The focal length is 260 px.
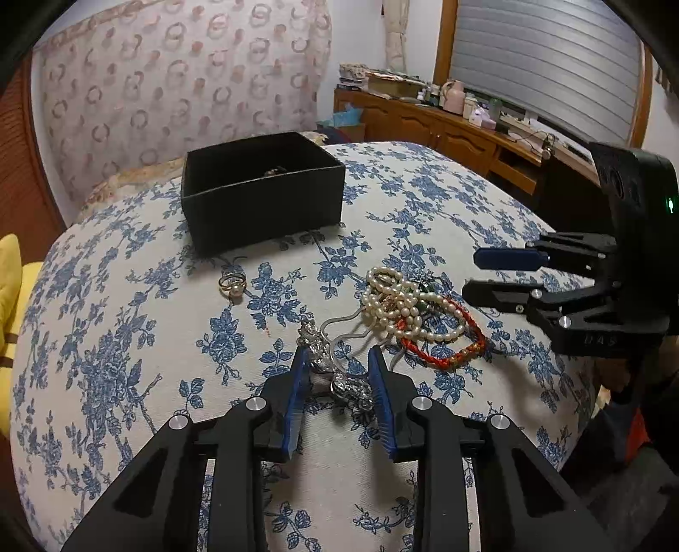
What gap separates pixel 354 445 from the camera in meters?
0.111

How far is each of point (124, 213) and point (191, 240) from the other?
0.503 ft

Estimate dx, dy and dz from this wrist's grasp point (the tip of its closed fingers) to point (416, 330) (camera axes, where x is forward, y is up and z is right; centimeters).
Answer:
(2.3, 1.0, 4.7)

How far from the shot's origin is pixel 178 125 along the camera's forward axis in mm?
1358

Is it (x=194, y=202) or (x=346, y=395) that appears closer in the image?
(x=346, y=395)

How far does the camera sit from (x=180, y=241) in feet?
0.670

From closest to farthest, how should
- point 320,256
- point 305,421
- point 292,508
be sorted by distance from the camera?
point 292,508, point 305,421, point 320,256

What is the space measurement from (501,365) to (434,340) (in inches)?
2.06

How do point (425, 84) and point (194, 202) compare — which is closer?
point (194, 202)

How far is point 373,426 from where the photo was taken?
0.119 metres

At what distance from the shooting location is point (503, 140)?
957mm

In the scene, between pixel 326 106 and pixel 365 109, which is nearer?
pixel 365 109

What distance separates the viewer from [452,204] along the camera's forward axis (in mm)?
283

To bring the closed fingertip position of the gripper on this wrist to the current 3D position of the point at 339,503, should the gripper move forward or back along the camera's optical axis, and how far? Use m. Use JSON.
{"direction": "back", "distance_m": 0.040}

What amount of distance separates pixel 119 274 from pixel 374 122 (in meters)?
1.922

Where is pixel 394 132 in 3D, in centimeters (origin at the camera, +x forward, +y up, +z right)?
(151.4, 106.1, 37.3)

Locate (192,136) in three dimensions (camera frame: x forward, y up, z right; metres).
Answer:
(1.484, 1.138, -1.096)

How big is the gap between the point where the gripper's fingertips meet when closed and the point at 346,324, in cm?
3.3

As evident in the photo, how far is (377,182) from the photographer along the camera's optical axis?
0.988ft

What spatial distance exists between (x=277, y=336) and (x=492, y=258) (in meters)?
0.165

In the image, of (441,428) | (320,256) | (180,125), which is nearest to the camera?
(441,428)

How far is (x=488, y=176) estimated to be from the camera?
3.692ft

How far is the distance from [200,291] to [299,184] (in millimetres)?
107

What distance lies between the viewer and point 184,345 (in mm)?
138

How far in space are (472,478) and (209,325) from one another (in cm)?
17.8

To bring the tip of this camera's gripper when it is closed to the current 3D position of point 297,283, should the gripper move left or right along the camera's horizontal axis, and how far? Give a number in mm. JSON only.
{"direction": "left", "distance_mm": 28}

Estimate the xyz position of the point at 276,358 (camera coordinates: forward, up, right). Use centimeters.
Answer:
(14.1, -3.9, -3.5)
